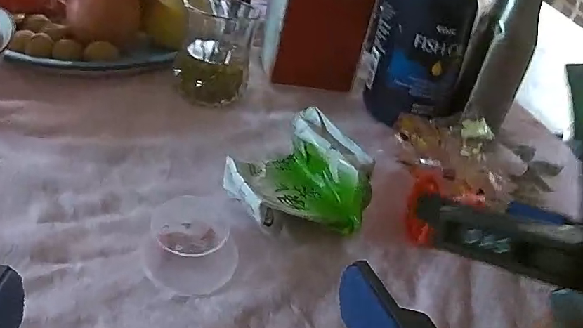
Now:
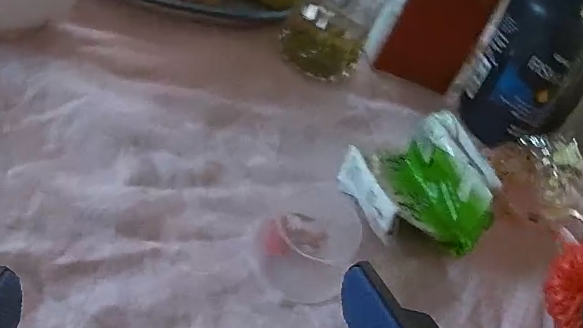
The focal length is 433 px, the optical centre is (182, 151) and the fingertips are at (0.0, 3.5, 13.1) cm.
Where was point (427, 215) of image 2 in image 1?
[314, 204]
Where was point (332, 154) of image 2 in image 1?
[218, 167]
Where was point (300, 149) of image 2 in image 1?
[189, 168]
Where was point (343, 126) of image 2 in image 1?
[231, 142]
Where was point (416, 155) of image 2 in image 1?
[299, 152]
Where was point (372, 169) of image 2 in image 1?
[253, 173]
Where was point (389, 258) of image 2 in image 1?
[279, 248]
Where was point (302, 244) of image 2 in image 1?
[188, 248]
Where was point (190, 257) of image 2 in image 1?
[91, 271]
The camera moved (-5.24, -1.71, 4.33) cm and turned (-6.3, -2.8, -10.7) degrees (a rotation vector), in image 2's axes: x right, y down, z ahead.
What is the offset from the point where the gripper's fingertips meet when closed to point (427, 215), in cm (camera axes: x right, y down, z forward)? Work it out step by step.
Match in image 1: (314, 204)
Lens distortion: too large to triangulate
Depth by eye ≈ 22.2 cm
Right of the camera ≈ 14.3 cm
Down from the camera ≈ 3.8 cm
From the fingertips = (right, down, depth) - fingertips = (14.3, 3.8, 22.2) - (0.0, 3.5, 13.1) = (14.3, 0.3, 9.1) cm
Between the fingers? no
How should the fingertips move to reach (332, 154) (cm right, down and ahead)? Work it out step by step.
Match in image 1: (218, 167)
Lens distortion: small
With the camera's turn undone = (218, 167) rotated by (6.3, 2.8, 10.7) degrees = (240, 128)
Shift in x = 240 - 332 = -92 px
Pixels from centre = 240 - 182 = 58 px
Depth = (focal length * move right - pixels from centre * move ahead) / shift = (433 * (-5.24) - 58 * 4.33) / (-92) = (-2268.92 - 251.14) / (-92) = -2520.06 / (-92) = 27.4 cm
Right of the camera ≈ 9.9 cm
Down from the camera ≈ 0.2 cm
From the fingertips = (right, down, depth) - fingertips = (9.9, 0.2, 27.4) - (0.0, 3.5, 13.1) = (9.9, -3.3, 14.3) cm
Between the fingers? no
